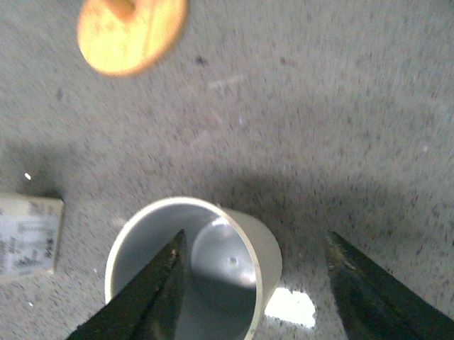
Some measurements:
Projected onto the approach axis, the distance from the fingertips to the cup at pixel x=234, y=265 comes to 0.074 m.
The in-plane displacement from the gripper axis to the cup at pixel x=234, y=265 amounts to 0.003 m to the left and 0.097 m down.
